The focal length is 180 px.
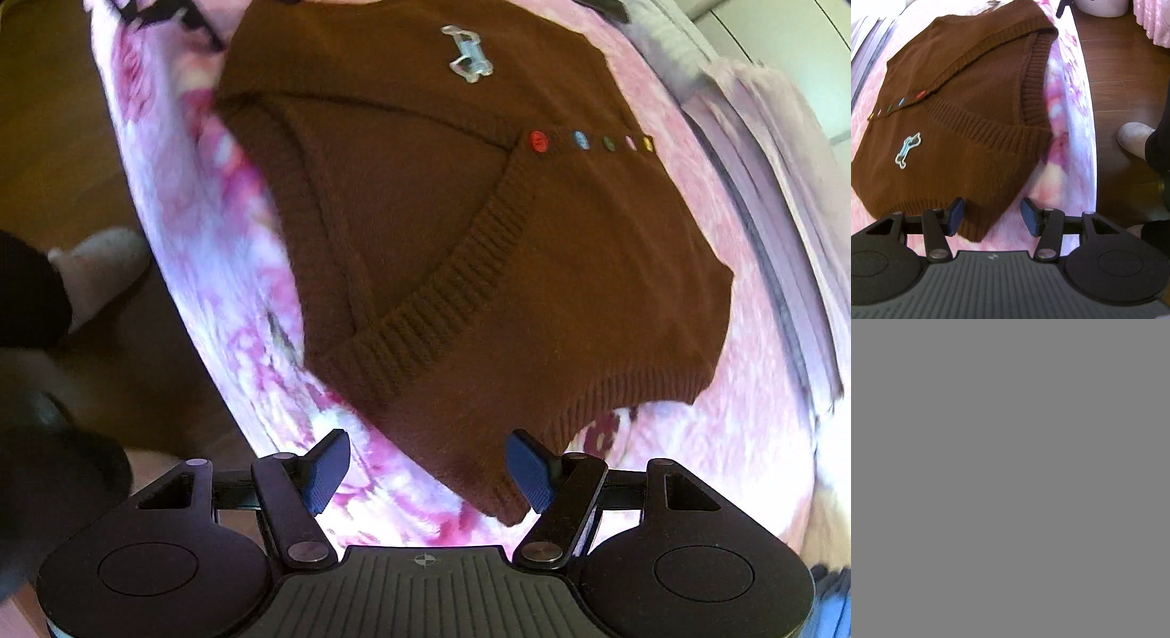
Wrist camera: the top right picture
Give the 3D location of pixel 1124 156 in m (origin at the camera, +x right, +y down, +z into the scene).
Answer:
(0.449, -0.012, 0.611)

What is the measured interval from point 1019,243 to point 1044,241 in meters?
0.087

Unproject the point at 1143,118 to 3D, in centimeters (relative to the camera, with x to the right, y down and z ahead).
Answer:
(52.9, -16.1, 56.3)

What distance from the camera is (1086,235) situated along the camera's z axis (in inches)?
2.91

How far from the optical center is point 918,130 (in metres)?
0.234

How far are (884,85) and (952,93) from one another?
1.040 ft

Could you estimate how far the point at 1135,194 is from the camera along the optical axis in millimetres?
567

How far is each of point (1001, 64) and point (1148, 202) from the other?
69.7cm

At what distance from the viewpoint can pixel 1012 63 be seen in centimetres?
19.3

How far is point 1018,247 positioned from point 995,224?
3.0cm

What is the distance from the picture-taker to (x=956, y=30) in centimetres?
26.5

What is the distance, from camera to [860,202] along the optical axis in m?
0.317

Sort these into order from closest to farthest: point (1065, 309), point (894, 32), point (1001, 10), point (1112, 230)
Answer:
point (1065, 309)
point (1112, 230)
point (1001, 10)
point (894, 32)

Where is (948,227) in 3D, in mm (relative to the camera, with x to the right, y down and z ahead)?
(-33, 37, 89)

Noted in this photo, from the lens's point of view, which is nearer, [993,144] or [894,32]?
[993,144]

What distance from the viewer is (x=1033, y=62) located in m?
0.186

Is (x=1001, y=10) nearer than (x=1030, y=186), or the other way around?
(x=1030, y=186)

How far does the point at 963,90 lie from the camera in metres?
0.215

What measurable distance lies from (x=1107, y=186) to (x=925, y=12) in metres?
0.997

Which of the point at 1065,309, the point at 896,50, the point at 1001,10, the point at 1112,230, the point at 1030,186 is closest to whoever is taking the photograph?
the point at 1065,309

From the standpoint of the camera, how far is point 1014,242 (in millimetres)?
150

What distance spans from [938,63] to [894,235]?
289 millimetres
